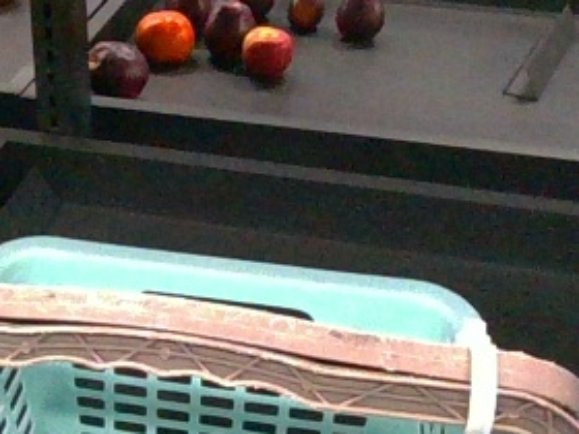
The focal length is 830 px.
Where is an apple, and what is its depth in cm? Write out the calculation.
Pixel: (269, 48)
Edge pixels: (262, 80), (272, 27)
Size in the image = √((272 - 262)² + (80 - 27)²) = 54 px
Real size ≈ 7.9 cm
Distance = focal length · real size / size in the image = 830 · 7.9 / 54 = 121.4 cm
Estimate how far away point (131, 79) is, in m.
1.120
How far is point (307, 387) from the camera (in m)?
0.263
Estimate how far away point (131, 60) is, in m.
1.119
